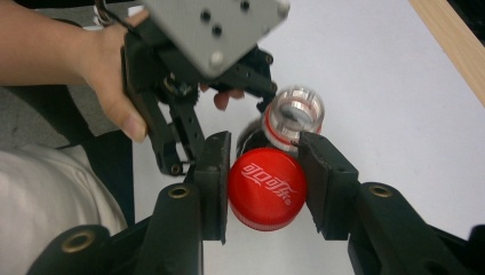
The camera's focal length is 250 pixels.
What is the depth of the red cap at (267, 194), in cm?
8.8
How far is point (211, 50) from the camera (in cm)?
10.6
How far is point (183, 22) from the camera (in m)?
0.100
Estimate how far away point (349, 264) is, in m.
0.270
